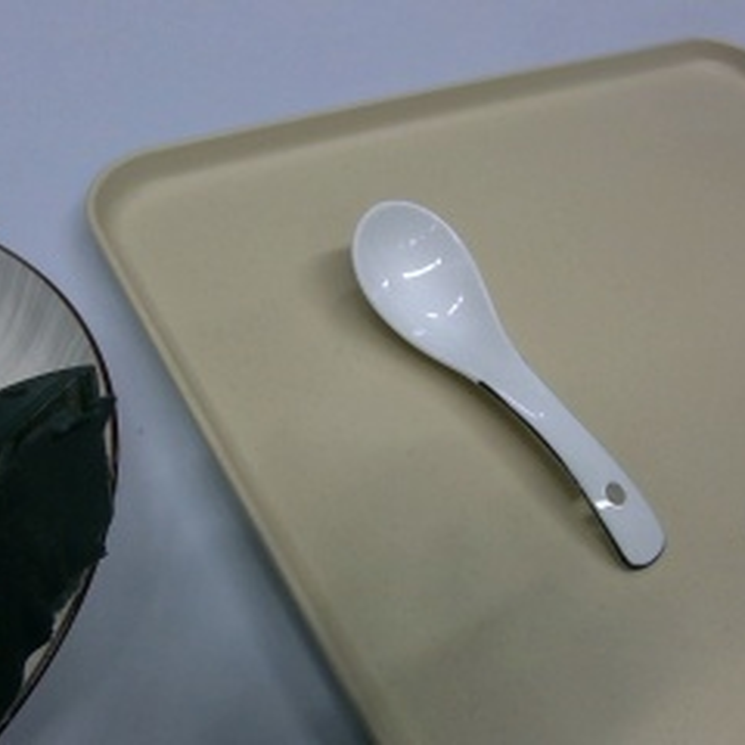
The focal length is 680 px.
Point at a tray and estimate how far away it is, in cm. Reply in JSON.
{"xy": [718, 243], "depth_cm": 28.8}
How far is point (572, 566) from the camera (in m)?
0.185
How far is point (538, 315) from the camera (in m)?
0.243
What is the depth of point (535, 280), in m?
0.254
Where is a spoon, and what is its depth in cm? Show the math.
Position in the image: (417, 271)
Endpoints: (361, 218), (654, 514)
Apparent size = √((654 − 361)² + (514 − 218)²) = 416 px
True size ≈ 12.9 cm
Distance from the camera = focal length × true size ÷ apparent size = 680 × 12.9 ÷ 416 = 21.1 cm
